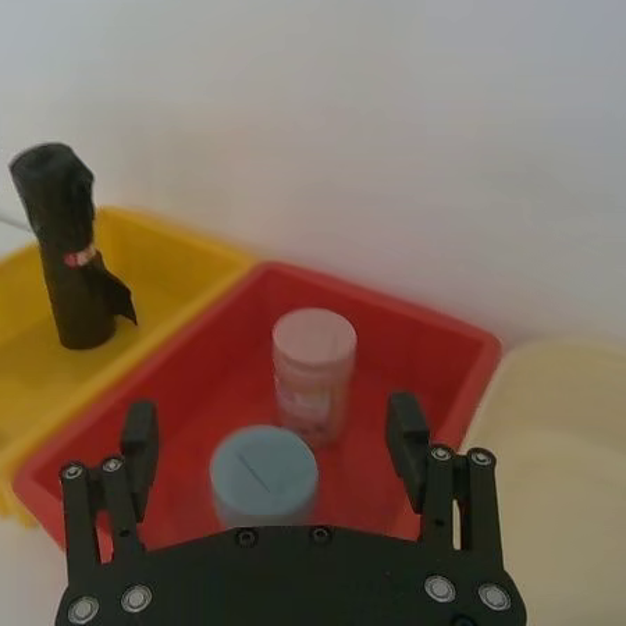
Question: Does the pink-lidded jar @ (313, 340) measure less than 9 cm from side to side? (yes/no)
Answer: Yes

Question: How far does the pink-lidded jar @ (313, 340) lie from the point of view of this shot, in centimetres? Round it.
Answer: About 33 cm

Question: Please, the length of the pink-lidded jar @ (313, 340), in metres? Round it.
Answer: About 0.09 m

